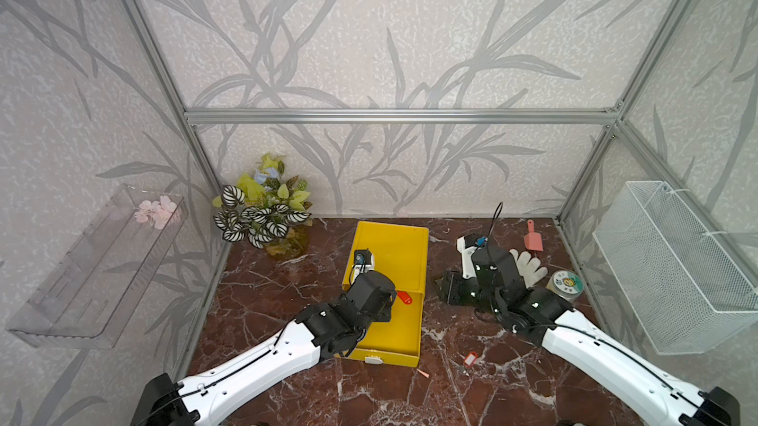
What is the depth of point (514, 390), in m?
0.860
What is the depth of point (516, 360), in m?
0.907
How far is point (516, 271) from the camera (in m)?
0.577
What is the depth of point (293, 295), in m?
1.032
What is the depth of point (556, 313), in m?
0.530
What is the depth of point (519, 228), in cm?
120.3
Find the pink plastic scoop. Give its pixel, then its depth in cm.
(534, 242), 113.2 cm
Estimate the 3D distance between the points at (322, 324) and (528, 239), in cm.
84.5
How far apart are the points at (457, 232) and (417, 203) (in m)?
0.176
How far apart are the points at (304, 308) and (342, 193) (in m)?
0.706
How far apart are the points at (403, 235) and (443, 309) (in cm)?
27.0
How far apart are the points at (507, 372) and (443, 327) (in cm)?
19.4
